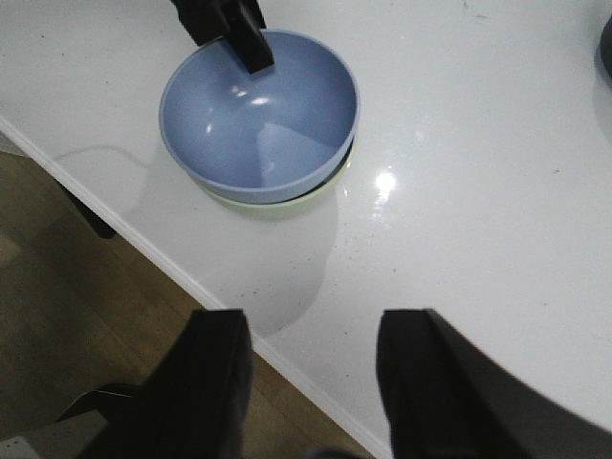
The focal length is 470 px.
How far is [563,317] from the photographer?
0.339m

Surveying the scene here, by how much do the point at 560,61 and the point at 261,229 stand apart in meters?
0.334

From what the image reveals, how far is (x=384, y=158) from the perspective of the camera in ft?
1.332

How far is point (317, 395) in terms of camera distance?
1.042 ft

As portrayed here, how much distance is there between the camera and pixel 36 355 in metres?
1.081

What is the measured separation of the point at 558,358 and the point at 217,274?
9.78 inches

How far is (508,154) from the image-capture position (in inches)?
16.01

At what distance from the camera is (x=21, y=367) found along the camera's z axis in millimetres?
1069

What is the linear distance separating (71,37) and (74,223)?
86.4 cm

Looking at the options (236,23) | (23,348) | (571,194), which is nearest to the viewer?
(236,23)

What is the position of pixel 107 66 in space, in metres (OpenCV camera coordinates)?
(-0.188, -0.146, 0.457)

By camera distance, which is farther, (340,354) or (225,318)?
(340,354)

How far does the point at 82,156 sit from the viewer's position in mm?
410

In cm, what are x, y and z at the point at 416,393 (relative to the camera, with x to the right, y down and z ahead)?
(2.0, 3.1, 8.3)

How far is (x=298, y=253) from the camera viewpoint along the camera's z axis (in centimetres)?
36.5

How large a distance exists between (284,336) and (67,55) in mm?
350

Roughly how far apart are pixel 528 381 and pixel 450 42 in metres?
0.321

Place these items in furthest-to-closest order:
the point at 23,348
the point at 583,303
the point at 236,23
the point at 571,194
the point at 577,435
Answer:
1. the point at 23,348
2. the point at 571,194
3. the point at 583,303
4. the point at 236,23
5. the point at 577,435

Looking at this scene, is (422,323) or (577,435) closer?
(577,435)

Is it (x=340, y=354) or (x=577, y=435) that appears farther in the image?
(x=340, y=354)

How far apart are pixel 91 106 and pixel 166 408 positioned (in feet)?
1.368

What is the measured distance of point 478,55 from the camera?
1.514ft

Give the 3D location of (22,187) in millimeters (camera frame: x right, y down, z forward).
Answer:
(-759, -83, 1286)
